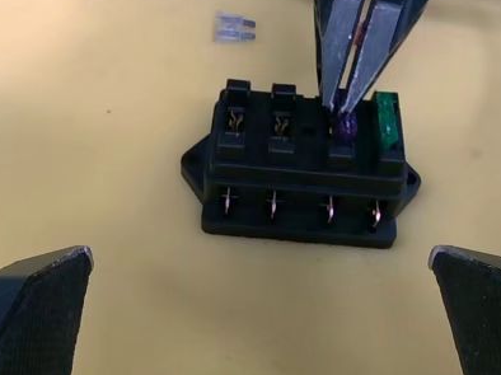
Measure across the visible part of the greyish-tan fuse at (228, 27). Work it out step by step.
Real size ≈ 1.9 cm
Endpoints: (215, 27), (254, 27)
Size in the image = 254 − 215 = 39 px
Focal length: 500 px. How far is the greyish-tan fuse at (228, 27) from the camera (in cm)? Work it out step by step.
Distance from the camera = focal length × real size ÷ size in the image = 500 × 1.9 ÷ 39 = 24.4 cm
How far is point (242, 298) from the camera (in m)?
0.159
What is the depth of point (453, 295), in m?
0.097
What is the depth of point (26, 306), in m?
0.069
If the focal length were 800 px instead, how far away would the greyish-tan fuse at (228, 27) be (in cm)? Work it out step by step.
Distance from the camera = focal length × real size ÷ size in the image = 800 × 1.9 ÷ 39 = 39.0 cm
